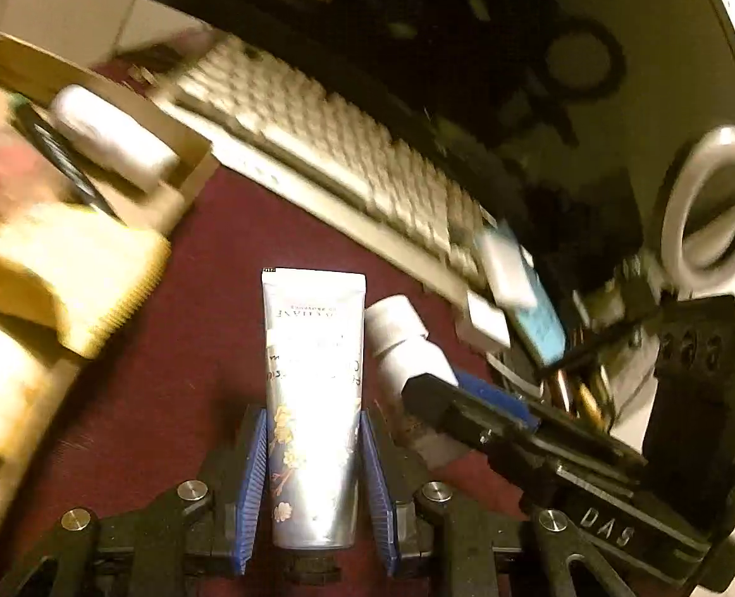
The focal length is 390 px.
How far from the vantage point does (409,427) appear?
16.6 centimetres

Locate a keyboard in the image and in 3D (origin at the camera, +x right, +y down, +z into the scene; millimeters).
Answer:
(329, 147), at (-29, -131, 320)

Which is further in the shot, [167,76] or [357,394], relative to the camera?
[167,76]

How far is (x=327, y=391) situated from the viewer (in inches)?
4.48

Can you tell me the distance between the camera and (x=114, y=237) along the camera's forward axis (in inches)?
4.95

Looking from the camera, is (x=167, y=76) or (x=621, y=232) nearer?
(x=167, y=76)

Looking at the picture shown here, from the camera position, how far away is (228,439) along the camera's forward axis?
15.8 cm

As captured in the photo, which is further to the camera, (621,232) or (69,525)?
(621,232)

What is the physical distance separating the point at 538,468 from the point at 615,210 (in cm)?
47.9

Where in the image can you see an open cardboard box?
[0,59]

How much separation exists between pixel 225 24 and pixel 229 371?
1.087ft

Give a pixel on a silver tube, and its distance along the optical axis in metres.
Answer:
(314, 400), 0.111 metres

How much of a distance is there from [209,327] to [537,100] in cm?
38.8

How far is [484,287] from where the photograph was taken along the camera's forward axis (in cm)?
40.5

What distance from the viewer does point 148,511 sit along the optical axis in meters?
0.06

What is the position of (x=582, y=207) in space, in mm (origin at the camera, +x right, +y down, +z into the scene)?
(287, -122, 452)

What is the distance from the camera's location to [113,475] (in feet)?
0.38

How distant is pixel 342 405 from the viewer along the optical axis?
0.11 m

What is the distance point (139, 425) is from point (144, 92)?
267 mm

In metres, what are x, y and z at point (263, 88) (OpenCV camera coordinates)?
(-0.084, -0.187, 0.300)
